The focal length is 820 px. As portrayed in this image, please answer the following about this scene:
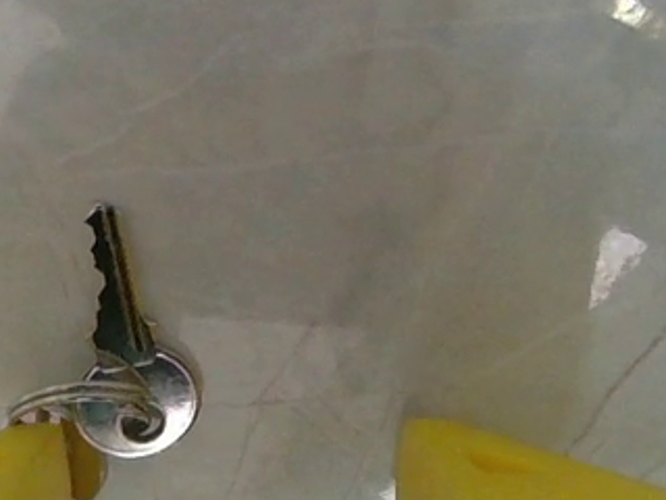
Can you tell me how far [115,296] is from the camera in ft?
0.286

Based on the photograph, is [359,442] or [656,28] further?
[359,442]

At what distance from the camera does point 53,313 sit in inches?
3.50

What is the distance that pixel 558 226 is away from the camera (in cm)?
8.6

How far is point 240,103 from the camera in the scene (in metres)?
0.078

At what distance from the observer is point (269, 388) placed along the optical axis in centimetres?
9.4

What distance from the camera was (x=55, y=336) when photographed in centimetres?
9.0

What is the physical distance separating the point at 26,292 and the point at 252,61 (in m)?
0.036

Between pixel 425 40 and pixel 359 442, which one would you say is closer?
pixel 425 40

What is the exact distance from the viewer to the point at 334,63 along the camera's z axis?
0.076 metres

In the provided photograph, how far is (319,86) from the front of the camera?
0.253 ft

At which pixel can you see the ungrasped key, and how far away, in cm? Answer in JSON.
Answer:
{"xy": [119, 328], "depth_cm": 8.9}

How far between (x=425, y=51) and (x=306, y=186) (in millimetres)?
18

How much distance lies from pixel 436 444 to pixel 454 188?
26 millimetres

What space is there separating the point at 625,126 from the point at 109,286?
0.177 feet

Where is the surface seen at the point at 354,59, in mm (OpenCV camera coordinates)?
(2, -18, 76)

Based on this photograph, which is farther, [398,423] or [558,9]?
[398,423]

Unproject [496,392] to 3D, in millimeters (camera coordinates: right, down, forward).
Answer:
(18, 15, 95)
